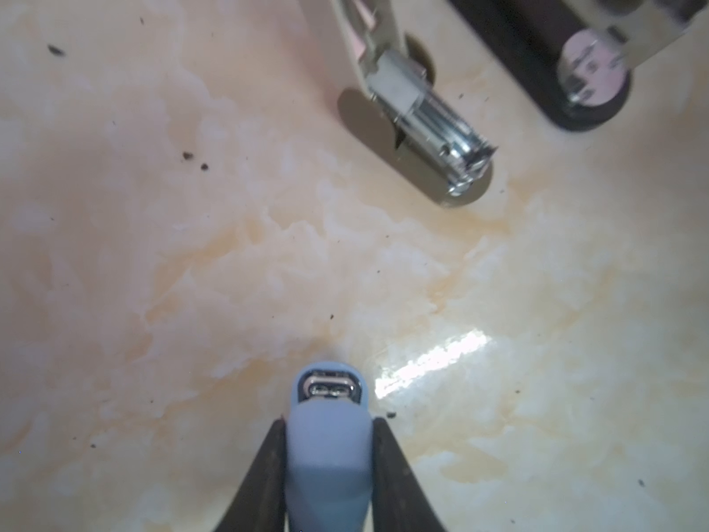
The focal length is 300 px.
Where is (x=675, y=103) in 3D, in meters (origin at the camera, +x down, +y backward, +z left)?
(-0.067, -0.145, -0.140)

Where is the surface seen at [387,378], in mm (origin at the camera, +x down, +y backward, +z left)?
(45, -128, -14)

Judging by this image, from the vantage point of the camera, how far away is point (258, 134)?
0.119 meters

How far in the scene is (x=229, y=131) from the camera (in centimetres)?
11.7

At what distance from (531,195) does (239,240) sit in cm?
12.6

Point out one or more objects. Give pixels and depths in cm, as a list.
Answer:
- small blue stapler (329, 455): 7.5 cm

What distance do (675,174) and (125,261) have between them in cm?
23.8

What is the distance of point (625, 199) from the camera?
0.142 m

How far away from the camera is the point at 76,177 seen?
0.109 meters

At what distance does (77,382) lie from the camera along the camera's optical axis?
0.360 feet

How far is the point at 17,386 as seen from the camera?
0.106 metres

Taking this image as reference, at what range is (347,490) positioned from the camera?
0.241 ft

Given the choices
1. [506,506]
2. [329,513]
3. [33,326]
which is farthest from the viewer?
[506,506]

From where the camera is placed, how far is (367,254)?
126mm

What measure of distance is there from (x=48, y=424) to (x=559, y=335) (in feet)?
0.711

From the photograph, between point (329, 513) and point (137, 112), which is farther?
point (137, 112)

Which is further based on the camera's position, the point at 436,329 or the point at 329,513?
the point at 436,329

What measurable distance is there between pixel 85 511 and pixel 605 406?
0.224m
